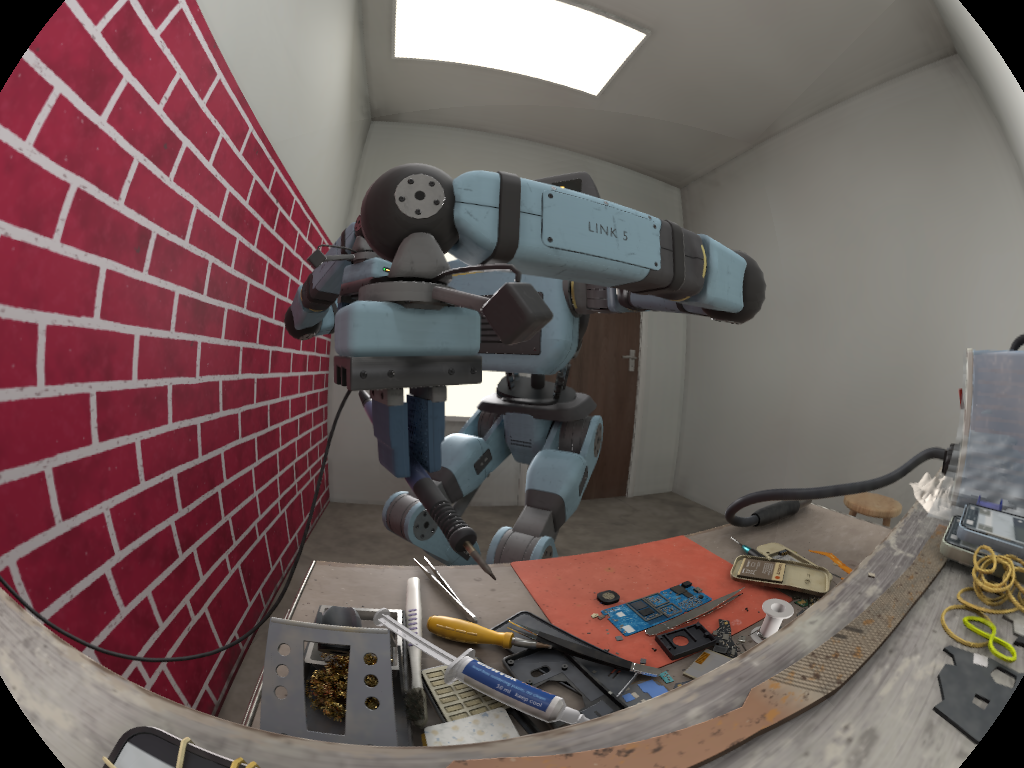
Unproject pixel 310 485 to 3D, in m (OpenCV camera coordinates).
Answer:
(-1.011, 0.509, 1.535)

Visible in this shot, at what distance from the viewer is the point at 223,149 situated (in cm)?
49.9

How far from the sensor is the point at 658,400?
248.8cm

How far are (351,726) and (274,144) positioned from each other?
1.28 m

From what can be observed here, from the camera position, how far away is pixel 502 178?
0.716ft

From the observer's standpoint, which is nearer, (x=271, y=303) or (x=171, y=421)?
(x=171, y=421)

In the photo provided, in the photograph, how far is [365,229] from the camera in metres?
0.21

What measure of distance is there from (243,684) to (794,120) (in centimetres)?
352.8

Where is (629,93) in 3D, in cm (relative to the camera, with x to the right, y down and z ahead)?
(68.8, -170.1, 151.0)

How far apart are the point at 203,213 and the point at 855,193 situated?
262.2cm

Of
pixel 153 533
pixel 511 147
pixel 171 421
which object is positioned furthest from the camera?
pixel 511 147

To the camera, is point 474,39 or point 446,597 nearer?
point 446,597

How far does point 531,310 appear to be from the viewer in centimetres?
16.1

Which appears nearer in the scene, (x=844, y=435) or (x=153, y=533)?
(x=153, y=533)

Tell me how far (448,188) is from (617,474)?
2484mm

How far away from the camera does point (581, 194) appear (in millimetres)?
247

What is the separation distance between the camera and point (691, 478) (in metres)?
2.37

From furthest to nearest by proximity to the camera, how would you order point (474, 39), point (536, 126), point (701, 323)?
point (701, 323) → point (536, 126) → point (474, 39)

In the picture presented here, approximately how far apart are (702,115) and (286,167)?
2.26 metres

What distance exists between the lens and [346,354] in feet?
0.67

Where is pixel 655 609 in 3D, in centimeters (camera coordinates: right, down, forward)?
(12.0, 18.9, 23.9)

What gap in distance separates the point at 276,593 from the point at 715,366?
2.78 meters

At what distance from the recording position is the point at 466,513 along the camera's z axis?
6.664 feet
